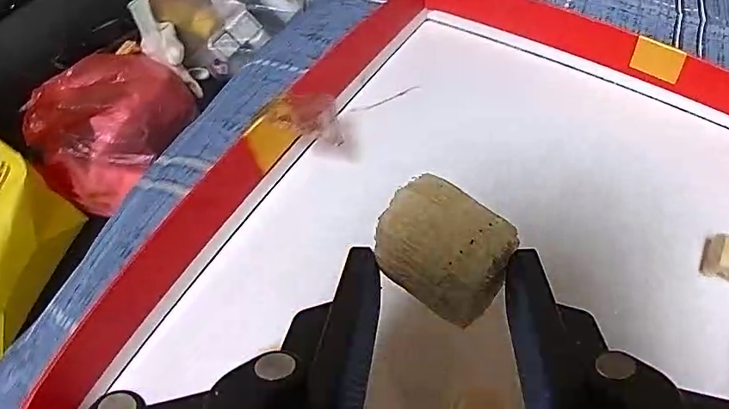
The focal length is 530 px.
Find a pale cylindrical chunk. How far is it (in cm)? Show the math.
Pixel: (448, 259)
Endpoints: (384, 209), (501, 287)
Size in pixels = √((501 − 384)² + (287 − 209)²) = 141 px
Physical size ≈ 3.0 cm
Depth = focal length × physical size ÷ size in pixels = 530 × 3.0 ÷ 141 = 11.3 cm
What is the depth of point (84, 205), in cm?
53.2
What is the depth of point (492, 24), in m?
0.264
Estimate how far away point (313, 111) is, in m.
0.199
